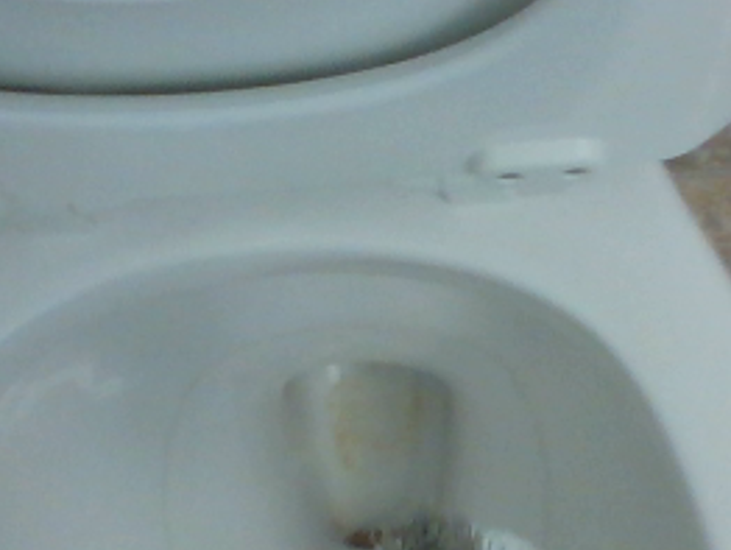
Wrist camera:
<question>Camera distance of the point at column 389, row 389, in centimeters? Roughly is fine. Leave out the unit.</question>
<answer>76</answer>
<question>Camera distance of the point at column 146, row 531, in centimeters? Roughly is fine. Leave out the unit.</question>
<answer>70</answer>
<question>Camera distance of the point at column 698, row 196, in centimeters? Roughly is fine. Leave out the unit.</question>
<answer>91</answer>
